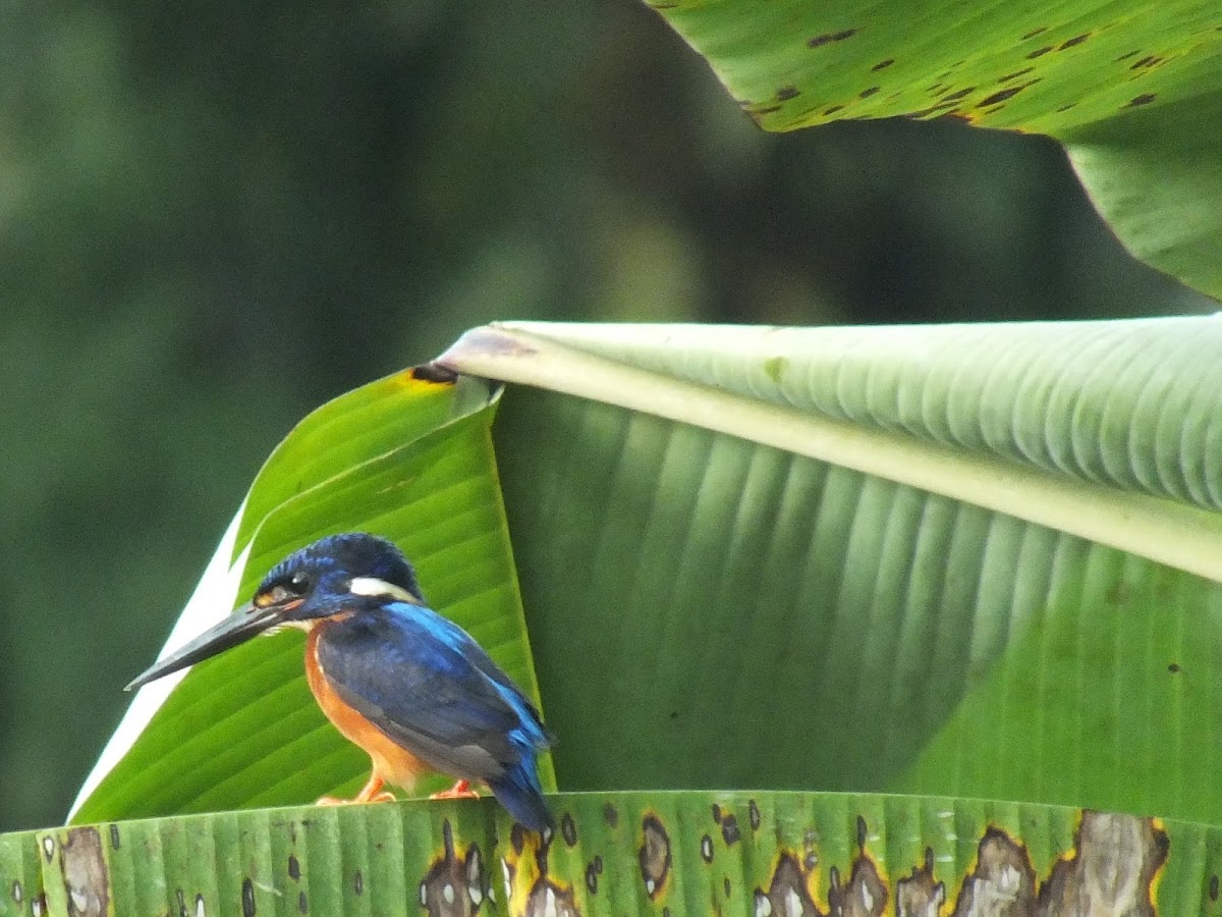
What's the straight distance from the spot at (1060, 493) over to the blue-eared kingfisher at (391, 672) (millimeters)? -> About 177 millimeters, straight-line.
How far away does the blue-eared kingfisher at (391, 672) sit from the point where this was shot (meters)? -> It's about 0.638 meters away.
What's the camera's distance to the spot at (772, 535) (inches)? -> Approximately 27.5 inches.
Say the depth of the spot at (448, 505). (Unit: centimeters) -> The camera is 71.1 centimeters from the spot at (448, 505).
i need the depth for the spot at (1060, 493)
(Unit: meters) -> Roughly 0.658 meters.
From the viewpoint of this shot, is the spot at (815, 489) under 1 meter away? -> yes
